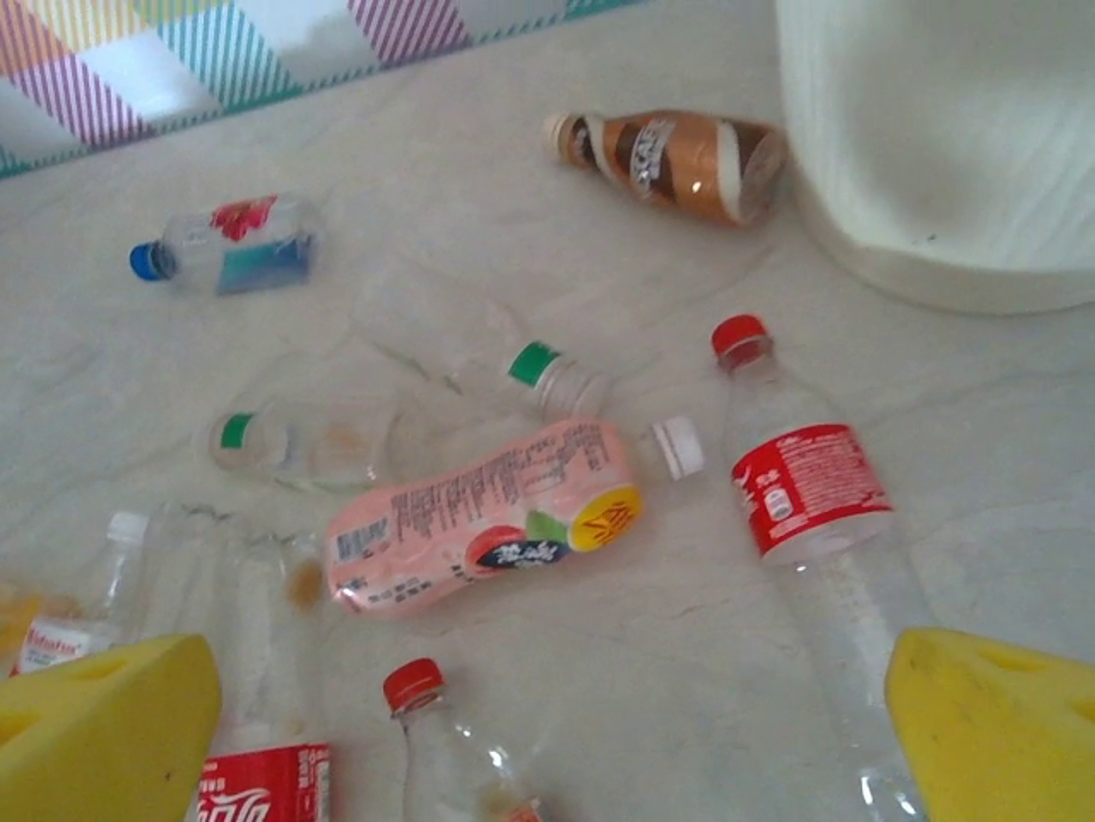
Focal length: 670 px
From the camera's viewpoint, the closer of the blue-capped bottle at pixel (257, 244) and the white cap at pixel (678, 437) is the white cap.
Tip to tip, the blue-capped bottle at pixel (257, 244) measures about 15.2 cm.
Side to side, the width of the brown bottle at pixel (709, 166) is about 5.4 cm.
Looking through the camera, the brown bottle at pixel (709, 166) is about 37.7 cm away.
